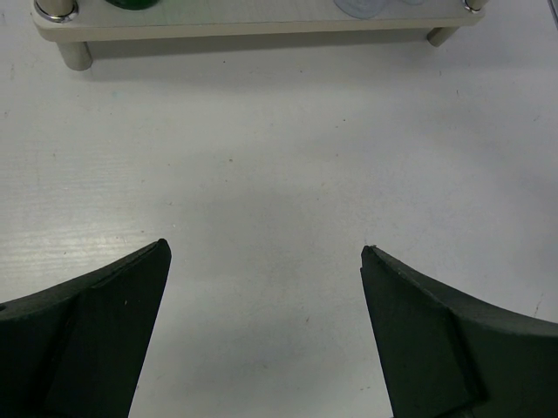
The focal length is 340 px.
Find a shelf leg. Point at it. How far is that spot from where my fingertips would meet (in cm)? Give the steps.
Where the fingertips would meet: at (264, 251), depth: about 14.9 cm
Shelf leg: at (76, 54), depth: about 30.7 cm
Forward = object depth - fingertip depth = 30.7 - 14.9 = 15.8 cm
Right of the fingertips: about -17.7 cm
Down from the fingertips: about -16.0 cm
Total distance = sqrt(forward^2 + right^2 + down^2) = sqrt(15.8^2 + (-17.7)^2 + (-16.0)^2) = 28.6 cm
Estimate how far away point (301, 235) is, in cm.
35.7
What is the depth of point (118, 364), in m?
0.103
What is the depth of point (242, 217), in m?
0.342
